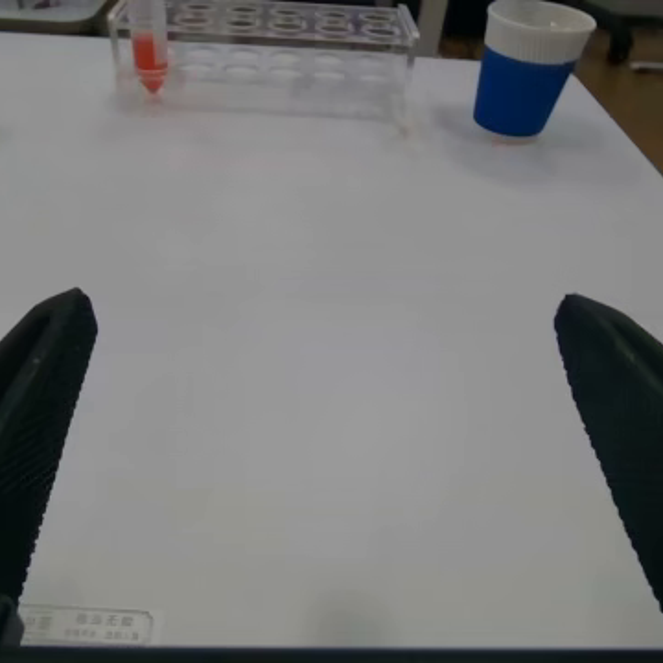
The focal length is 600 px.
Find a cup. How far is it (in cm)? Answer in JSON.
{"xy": [536, 30], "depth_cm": 42.5}
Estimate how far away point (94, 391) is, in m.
0.28
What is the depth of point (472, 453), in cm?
27.1
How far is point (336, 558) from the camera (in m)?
0.23
